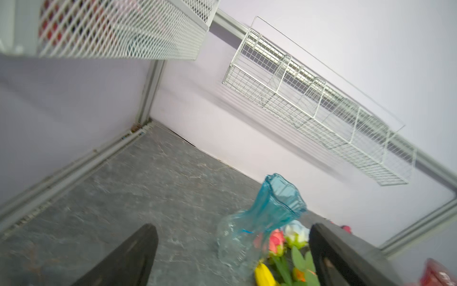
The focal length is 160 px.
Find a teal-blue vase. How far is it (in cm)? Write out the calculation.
Position in the image: (245, 229)
Opposite edges: (223, 262), (290, 183)
Span in pixels = sqrt((290 - 223)**2 + (262 - 183)**2) = 104 px
Physical span ~ 20.3 cm
Depth = focal length * physical span / span in pixels = 160 * 20.3 / 104 = 31.2 cm
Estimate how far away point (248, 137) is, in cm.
60.7
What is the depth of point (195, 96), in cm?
56.5
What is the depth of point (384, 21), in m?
0.435
